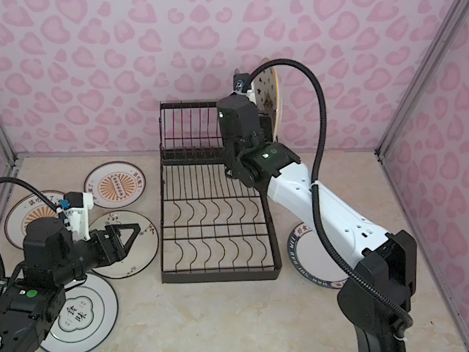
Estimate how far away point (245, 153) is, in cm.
65.8
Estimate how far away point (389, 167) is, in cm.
125.3
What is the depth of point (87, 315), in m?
0.90
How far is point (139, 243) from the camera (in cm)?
103.0
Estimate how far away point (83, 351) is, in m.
0.83
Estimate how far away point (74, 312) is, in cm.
90.3
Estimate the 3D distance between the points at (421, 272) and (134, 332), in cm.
72.8
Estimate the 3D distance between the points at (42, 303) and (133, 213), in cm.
51.7
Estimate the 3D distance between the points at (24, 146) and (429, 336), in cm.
120.6
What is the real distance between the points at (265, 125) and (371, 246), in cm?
32.1
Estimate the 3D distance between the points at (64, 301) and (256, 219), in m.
0.58
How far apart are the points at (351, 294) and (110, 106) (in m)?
0.83
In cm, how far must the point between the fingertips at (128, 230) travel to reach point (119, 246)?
9.1
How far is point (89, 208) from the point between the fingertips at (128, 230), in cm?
10.3
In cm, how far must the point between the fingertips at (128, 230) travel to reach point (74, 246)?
12.9
